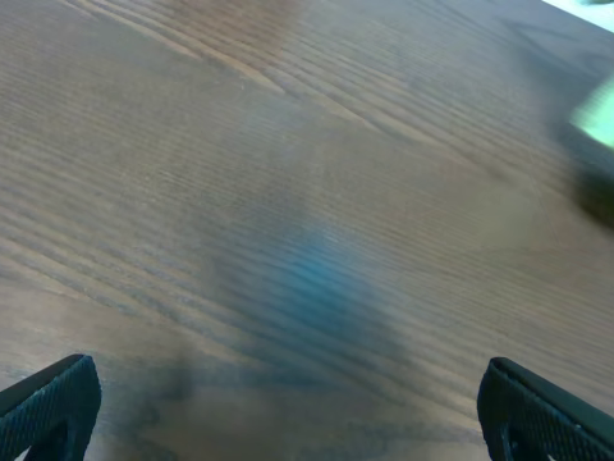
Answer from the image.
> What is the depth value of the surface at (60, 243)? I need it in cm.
18.8 cm
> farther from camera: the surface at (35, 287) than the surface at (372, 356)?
No
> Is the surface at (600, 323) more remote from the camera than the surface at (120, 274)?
Yes
